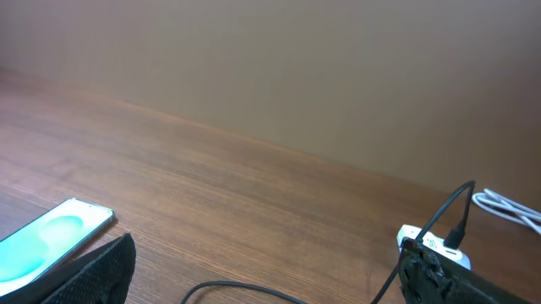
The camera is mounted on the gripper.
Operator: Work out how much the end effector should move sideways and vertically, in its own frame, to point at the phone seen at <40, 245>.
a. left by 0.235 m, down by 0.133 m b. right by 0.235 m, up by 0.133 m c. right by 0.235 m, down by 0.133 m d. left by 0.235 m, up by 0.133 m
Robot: a. left by 0.235 m, down by 0.133 m
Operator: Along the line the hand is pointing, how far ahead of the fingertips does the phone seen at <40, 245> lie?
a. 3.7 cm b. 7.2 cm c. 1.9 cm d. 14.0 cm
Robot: d. 14.0 cm
